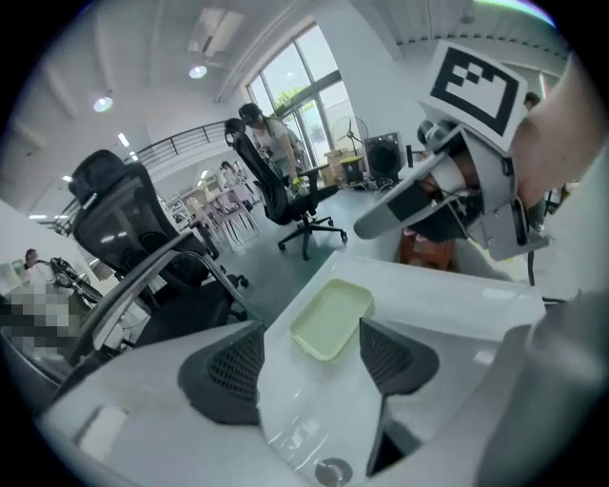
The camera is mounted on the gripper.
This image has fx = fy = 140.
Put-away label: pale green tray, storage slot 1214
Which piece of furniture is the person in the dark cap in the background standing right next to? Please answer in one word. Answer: Chair
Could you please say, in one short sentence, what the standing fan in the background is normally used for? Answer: It is used to move air and keep people cool.
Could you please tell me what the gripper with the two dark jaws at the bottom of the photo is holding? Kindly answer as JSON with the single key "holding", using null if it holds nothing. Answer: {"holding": null}
Find the depth of the surface at <283, 294>. Answer: Close to 35 inches.
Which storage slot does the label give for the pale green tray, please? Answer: Slot 1214
